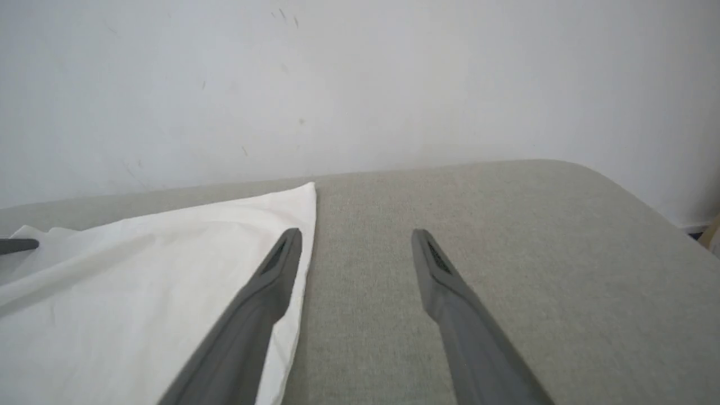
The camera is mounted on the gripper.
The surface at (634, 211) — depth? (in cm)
Roughly 28 cm from the viewpoint.
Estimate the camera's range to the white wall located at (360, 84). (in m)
Roughly 0.47 m.
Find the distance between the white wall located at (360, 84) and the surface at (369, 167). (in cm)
Roughly 16 cm.
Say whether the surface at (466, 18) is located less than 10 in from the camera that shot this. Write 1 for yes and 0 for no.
0
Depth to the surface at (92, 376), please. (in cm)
18 cm.
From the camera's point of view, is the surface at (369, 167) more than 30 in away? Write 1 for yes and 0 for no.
0
